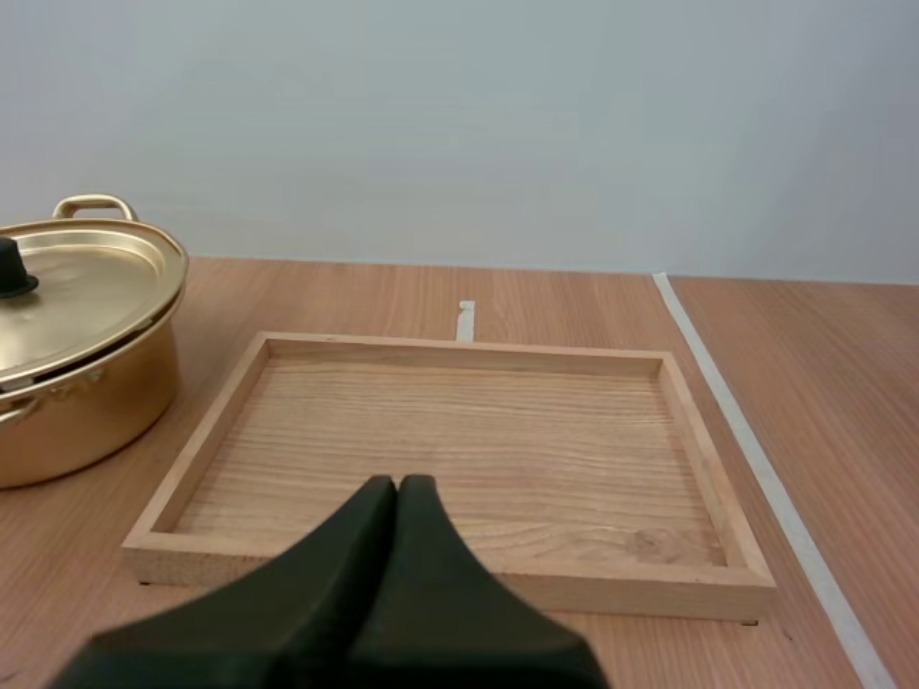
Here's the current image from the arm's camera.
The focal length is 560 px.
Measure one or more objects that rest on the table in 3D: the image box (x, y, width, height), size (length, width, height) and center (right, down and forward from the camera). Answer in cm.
wooden tray: [123, 333, 651, 287]; [25.6, 15.9, 2.3]; [-0.3, 5.5, 28.6] cm

